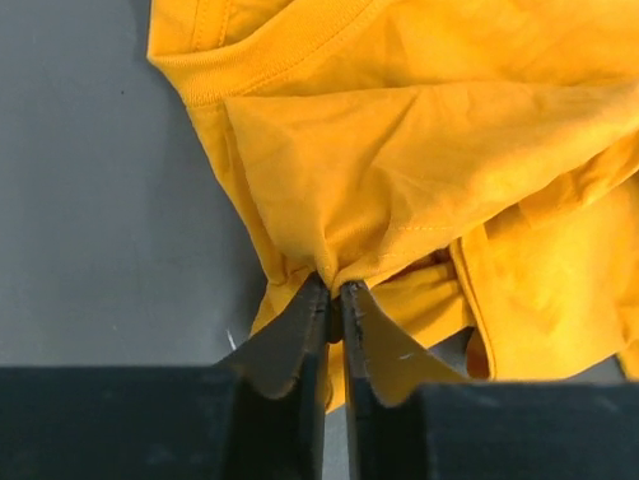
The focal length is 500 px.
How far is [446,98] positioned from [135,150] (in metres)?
0.114

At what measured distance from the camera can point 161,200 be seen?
0.186 meters

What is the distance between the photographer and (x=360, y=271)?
137 mm

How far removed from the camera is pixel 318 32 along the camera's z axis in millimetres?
183

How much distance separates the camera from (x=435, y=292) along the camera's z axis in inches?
7.43

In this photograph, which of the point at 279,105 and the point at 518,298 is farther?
the point at 518,298

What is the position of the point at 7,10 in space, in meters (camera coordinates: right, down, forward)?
(-0.105, -0.077, 0.165)

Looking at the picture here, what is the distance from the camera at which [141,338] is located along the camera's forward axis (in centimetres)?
18.4

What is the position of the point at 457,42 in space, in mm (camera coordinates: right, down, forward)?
(60, -85, 210)

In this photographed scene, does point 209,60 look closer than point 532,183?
No

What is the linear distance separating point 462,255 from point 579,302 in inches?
2.73

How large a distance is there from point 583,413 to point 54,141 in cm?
18.3

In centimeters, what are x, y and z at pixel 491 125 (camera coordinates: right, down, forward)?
(6.0, -4.0, 17.1)

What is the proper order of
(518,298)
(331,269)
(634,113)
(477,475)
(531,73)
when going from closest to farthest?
(477,475) → (331,269) → (634,113) → (518,298) → (531,73)

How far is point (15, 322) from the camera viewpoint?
168 mm

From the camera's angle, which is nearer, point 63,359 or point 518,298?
point 63,359

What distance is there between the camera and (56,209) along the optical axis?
0.565 feet

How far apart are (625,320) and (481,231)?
0.122 meters

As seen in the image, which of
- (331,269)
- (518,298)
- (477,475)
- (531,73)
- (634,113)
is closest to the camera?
(477,475)

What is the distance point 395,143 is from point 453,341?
117 millimetres

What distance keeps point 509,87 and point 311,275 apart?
111 mm

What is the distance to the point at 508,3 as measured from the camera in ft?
0.682

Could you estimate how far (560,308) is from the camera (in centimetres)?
20.7
